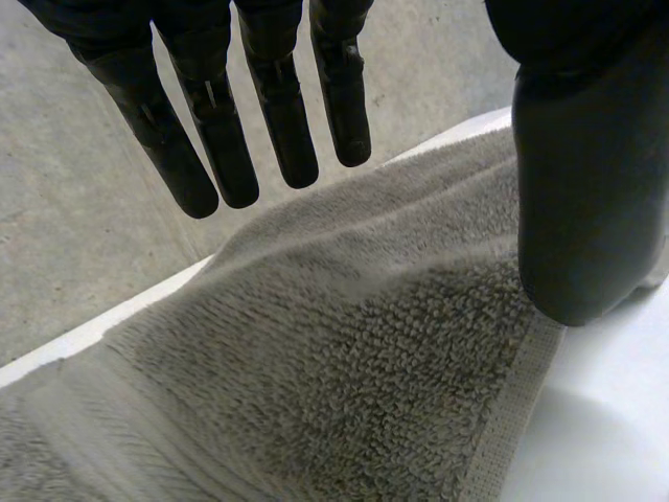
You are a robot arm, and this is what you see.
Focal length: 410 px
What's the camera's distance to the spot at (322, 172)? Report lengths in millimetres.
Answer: It's 678mm away.
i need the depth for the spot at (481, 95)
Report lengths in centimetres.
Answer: It's roughly 90.4cm from the lens.
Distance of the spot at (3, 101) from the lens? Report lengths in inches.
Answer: The depth is 17.5in.
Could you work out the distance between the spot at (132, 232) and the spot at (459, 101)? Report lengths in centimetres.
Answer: Approximately 68.9cm.
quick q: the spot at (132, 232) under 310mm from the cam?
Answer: nope
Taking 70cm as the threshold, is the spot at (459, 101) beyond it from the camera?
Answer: yep
